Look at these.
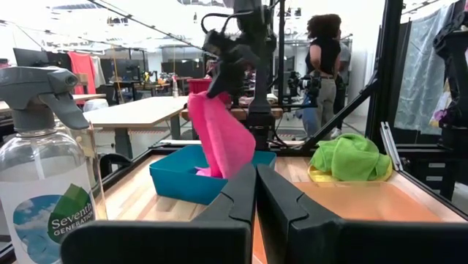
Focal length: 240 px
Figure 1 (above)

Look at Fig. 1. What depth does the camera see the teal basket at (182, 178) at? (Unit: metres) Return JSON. {"result_m": 0.472}
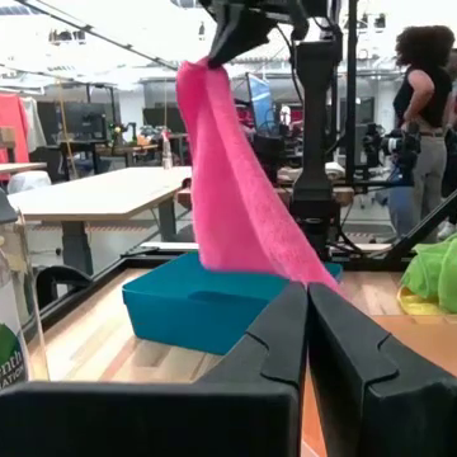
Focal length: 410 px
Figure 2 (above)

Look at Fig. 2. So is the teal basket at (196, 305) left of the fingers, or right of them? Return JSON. {"result": "left"}
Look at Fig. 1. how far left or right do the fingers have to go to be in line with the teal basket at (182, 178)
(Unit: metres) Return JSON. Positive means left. {"left_m": 0.116}
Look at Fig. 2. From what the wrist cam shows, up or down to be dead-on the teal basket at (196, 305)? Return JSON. {"result": "down"}
